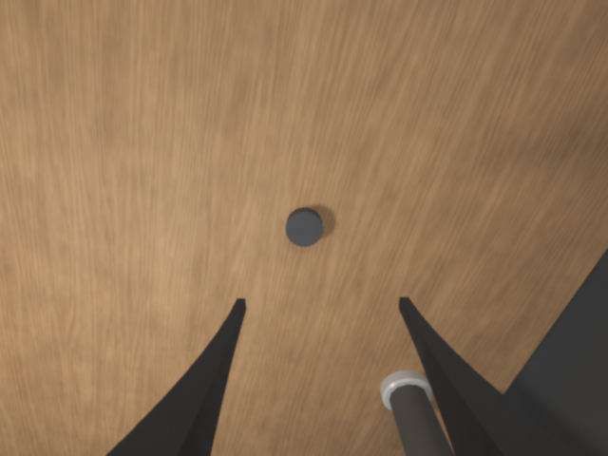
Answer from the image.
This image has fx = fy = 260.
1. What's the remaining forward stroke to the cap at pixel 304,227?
Approx. 0.20 m.
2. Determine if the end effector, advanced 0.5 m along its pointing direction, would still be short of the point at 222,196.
No.
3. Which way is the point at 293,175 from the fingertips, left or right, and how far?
0.03 m to the left.
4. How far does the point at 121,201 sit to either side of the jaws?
0.27 m to the left.
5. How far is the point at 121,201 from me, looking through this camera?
Approx. 0.37 m.
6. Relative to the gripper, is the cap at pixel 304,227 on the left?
Yes.
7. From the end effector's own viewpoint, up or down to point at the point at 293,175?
Up.
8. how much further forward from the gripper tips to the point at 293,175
Approx. 0.23 m.
